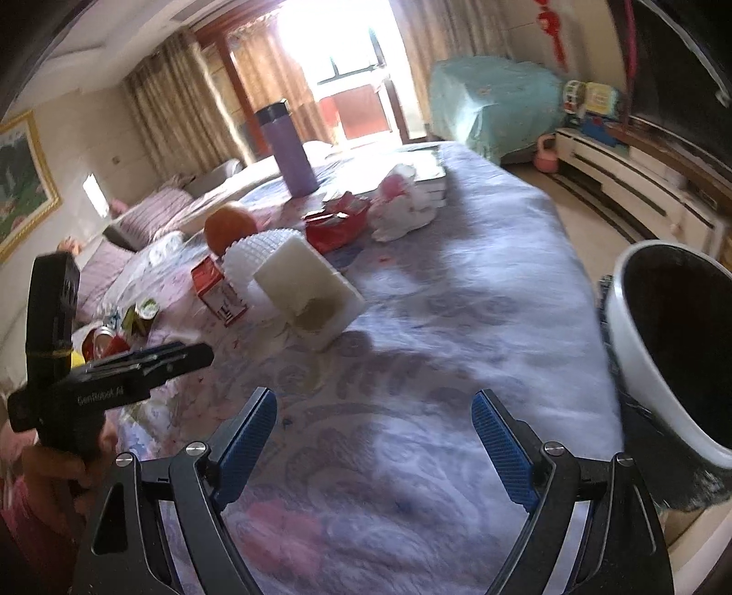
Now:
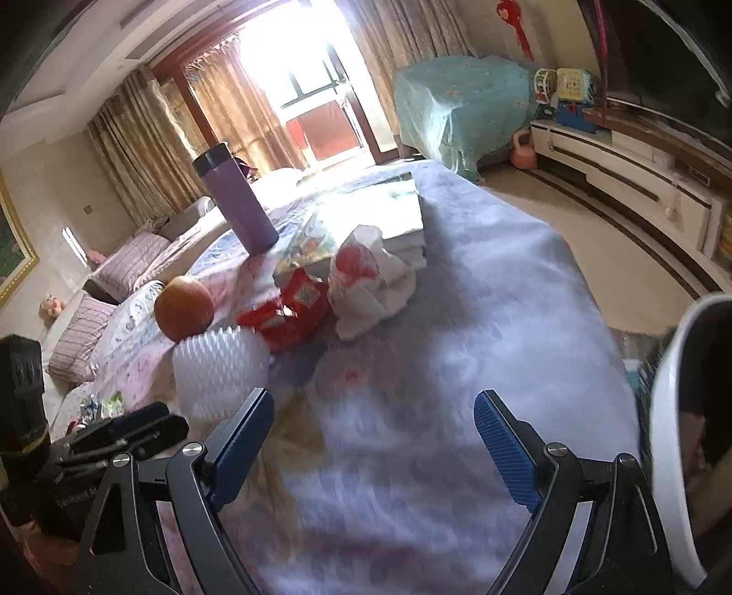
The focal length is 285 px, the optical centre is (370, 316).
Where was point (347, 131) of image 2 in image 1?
[378, 115]
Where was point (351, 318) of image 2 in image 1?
[386, 226]
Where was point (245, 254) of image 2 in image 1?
[288, 197]
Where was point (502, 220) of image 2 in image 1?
[505, 183]
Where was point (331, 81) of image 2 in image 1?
[368, 65]
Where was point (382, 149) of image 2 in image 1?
[411, 136]
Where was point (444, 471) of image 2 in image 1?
[450, 307]
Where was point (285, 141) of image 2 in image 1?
[317, 117]
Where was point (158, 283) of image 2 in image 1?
[180, 233]
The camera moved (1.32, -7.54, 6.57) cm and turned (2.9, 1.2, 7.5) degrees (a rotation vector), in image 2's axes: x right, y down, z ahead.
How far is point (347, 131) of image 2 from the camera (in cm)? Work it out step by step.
In image 1: (378, 115)
Lens distortion: too large to triangulate
Depth ~ 287.0 cm
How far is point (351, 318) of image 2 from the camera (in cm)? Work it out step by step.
In image 1: (386, 226)
Lens distortion: small
Corrected for the turn = (386, 226) rotated by (-2.9, -1.2, -7.5) degrees = (369, 241)
Parallax in y = 241 - 318 = -77 px
Pixels from centre = 241 - 316 = -75 px
Depth = (focal length * move down - pixels from centre * move ahead) / parallax = (285 * (-7.54) - (-75) * 6.57) / (-77) = (-2148.9 - (-492.75)) / (-77) = -1656.15 / (-77) = 21.5 cm
